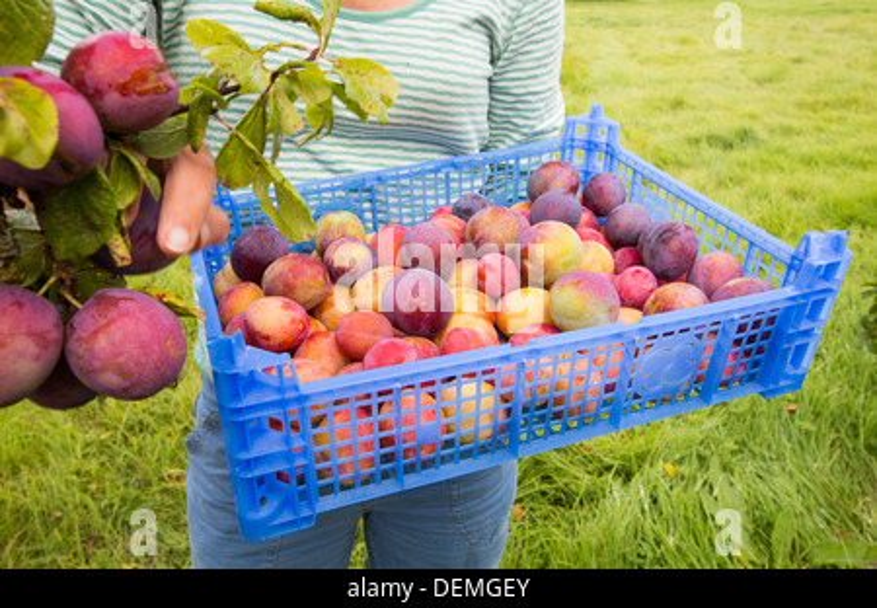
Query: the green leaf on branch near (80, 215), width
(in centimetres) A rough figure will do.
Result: 4 cm
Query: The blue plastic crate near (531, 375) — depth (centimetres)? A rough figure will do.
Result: 68 cm
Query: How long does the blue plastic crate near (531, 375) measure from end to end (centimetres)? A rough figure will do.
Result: 46 cm
